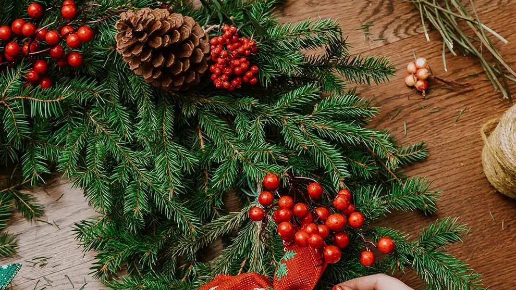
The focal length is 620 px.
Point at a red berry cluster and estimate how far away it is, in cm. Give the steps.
Location: (315, 221)
Edge pixels: (259, 194), (392, 251)
Size in the image = √((392 - 259)² + (251 - 194)²) = 145 px
Actual size ≈ 12.7 cm
Depth = focal length · actual size / size in the image = 620 · 12.7 / 145 = 54.3 cm
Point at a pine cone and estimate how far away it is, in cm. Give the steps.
Location: (163, 47)
Edge pixels: (118, 21), (205, 71)
Size in the image = √((205 - 118)² + (71 - 21)²) = 100 px
Actual size ≈ 9.1 cm
Depth = focal length · actual size / size in the image = 620 · 9.1 / 100 = 56.4 cm
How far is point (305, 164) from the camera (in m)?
0.602
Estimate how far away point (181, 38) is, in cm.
56.4
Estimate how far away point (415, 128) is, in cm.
68.0
